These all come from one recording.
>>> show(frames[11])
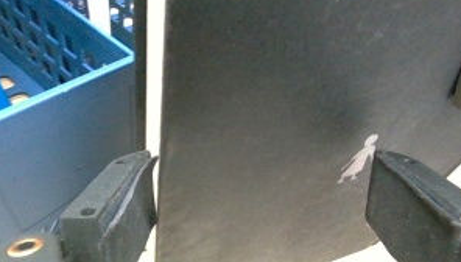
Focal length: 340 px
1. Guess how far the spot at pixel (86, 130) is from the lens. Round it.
about 0.14 m
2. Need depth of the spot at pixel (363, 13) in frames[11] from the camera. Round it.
about 0.08 m
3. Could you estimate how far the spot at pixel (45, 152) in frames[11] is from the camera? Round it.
about 0.13 m
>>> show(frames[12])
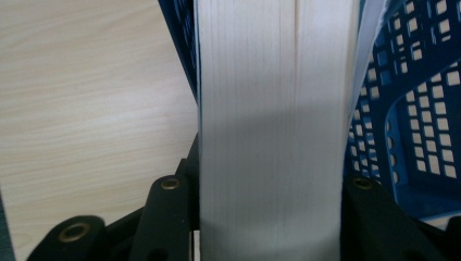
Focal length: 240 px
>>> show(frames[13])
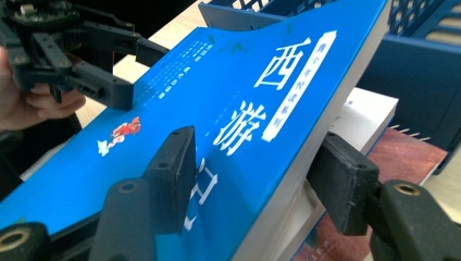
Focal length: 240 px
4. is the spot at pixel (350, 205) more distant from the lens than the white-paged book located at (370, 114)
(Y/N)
N
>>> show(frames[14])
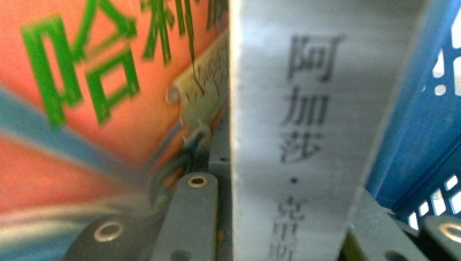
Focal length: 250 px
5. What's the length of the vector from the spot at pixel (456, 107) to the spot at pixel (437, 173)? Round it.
about 0.05 m
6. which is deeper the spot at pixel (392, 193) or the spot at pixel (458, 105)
the spot at pixel (392, 193)
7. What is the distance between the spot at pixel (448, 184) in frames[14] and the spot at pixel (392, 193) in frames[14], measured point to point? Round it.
about 0.06 m
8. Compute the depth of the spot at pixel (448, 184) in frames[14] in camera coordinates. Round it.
about 0.18 m
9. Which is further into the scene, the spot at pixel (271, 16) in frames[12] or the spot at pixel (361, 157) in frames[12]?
the spot at pixel (361, 157) in frames[12]
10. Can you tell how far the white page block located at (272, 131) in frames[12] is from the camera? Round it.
about 0.07 m
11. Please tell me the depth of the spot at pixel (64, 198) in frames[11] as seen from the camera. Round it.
about 0.16 m
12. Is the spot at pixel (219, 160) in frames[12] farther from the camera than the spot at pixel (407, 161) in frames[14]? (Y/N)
N
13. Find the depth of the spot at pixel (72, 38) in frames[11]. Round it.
about 0.18 m
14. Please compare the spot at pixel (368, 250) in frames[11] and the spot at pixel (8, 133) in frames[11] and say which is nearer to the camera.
the spot at pixel (8, 133) in frames[11]
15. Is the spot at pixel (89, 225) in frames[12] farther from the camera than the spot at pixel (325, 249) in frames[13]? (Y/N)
N
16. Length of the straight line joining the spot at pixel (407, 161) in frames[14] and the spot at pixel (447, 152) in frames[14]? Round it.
about 0.03 m
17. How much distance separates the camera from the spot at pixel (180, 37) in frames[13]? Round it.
about 0.45 m
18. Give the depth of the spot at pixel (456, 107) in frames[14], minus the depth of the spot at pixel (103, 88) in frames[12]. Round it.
-0.13 m
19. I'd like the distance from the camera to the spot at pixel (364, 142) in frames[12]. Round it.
about 0.26 m
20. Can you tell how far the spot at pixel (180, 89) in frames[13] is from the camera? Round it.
about 0.16 m
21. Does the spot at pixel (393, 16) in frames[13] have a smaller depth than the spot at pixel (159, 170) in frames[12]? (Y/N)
Y
